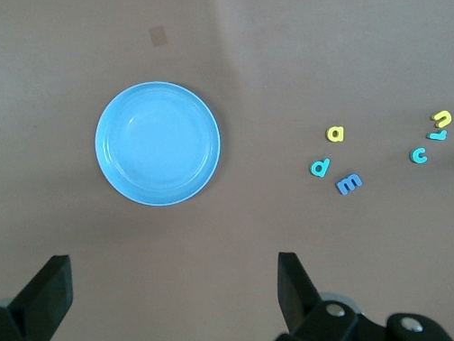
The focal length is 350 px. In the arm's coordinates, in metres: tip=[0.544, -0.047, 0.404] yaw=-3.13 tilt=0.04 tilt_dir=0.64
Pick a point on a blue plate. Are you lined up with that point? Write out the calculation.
Blue plate: pixel (158, 142)
Going straight down, the gripper lands at: (201, 138)
Error right in the image: about -0.069 m
Error up in the image: about -0.007 m
Image right, in the arm's axes = (cos(yaw), sin(yaw)) = (cos(-3.13), sin(-3.13)) = (-1.000, -0.012)
Image up, in the arm's axes = (-sin(yaw), cos(yaw)) = (0.012, -1.000)
Move = error right * image right + error up * image up = -0.069 * (-1.000, -0.012) + (-0.007) * (0.012, -1.000) = (0.069, 0.008) m
New position = tip + move = (0.544, -0.047) + (0.069, 0.008) = (0.613, -0.039) m
Length of the move = sqrt(0.069^2 + 0.008^2) = 0.069 m
Lined up (within 0.02 m)? 0.069 >= 0.02, so no
